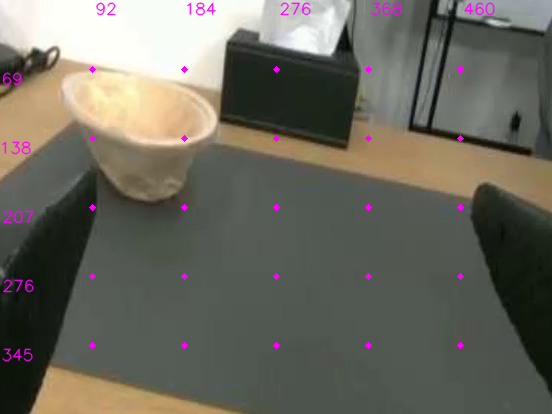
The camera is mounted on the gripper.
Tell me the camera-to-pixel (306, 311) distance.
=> approximately 40cm
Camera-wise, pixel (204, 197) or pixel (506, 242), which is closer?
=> pixel (506, 242)
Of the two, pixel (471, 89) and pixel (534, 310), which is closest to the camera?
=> pixel (534, 310)
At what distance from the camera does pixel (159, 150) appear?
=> approximately 43cm
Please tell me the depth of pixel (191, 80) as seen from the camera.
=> approximately 90cm
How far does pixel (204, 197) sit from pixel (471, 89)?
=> approximately 283cm
